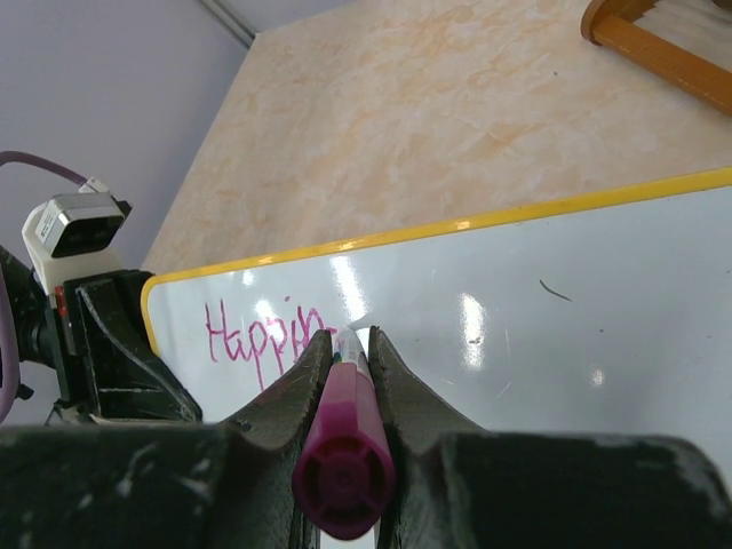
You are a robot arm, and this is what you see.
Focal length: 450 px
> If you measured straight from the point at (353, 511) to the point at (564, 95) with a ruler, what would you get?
approx. 408mm
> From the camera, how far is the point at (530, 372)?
approx. 170mm
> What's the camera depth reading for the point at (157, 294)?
approx. 302mm
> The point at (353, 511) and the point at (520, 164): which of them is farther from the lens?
the point at (520, 164)
